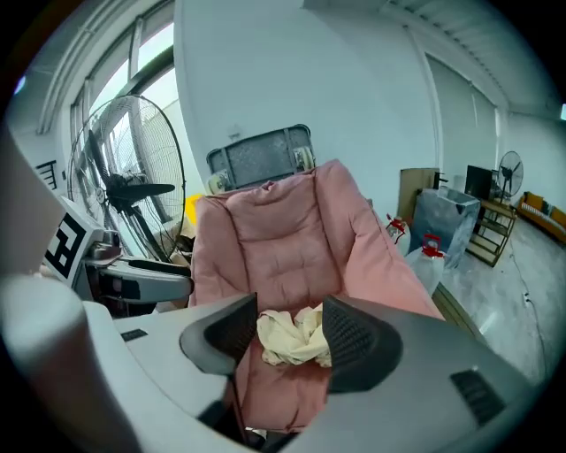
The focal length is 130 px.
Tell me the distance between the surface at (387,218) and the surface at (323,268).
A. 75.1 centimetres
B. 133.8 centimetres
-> A
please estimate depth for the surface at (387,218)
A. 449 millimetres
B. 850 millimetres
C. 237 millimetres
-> B
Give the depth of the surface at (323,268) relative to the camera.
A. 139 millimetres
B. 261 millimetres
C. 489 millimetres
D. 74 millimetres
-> C
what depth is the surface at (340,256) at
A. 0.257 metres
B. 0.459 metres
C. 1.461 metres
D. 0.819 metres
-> B
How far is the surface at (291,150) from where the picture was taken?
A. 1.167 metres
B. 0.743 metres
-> B
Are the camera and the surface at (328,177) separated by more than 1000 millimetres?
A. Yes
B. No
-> B
